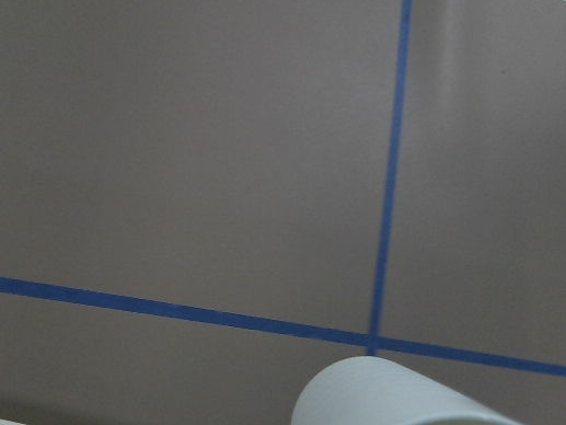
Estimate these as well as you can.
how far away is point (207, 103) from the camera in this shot Point (207, 103) sits about 40.5 centimetres away.
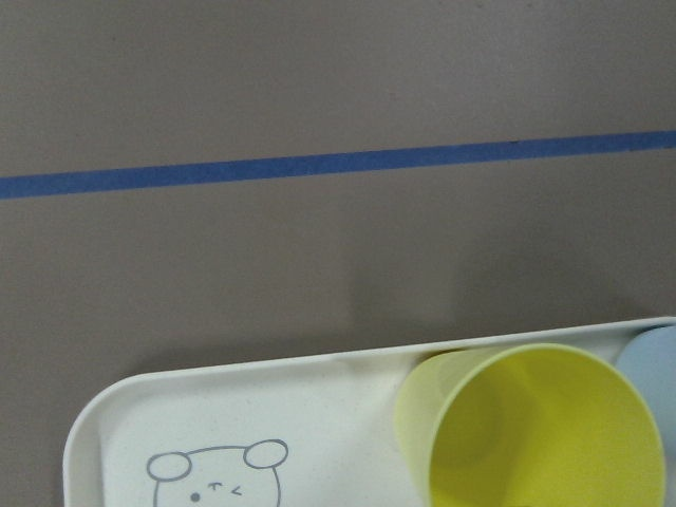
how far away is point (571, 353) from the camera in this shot Point (571, 353) sits about 18.4 centimetres away.
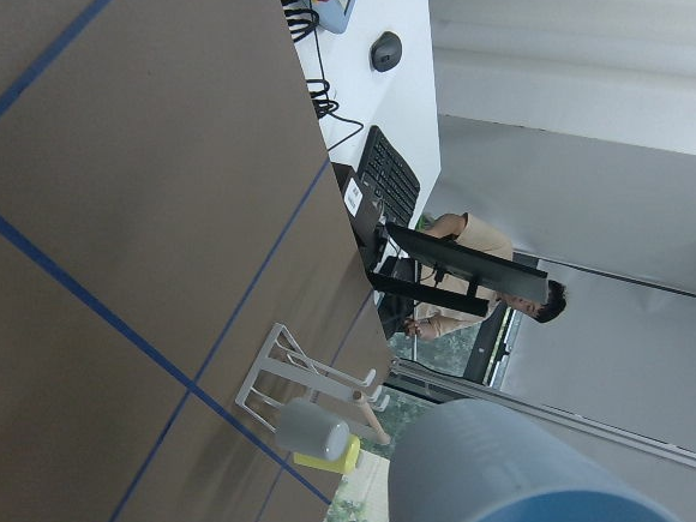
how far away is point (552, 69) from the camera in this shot Point (552, 69) sits about 242.3 centimetres away.
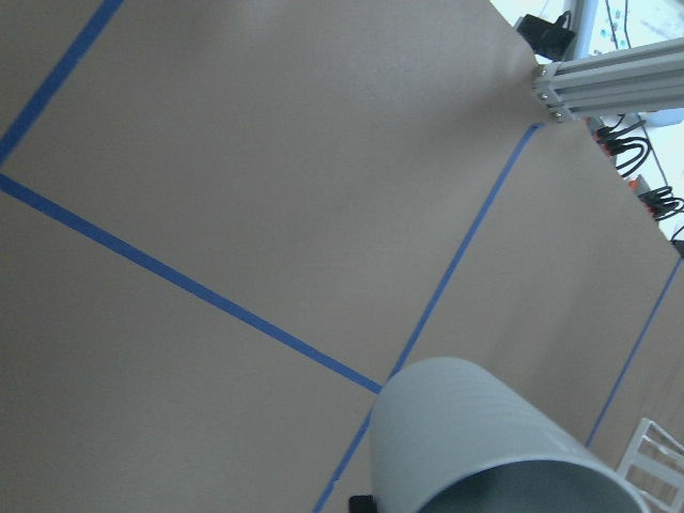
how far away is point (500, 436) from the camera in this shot Point (500, 436) sits about 14.9 centimetres away.
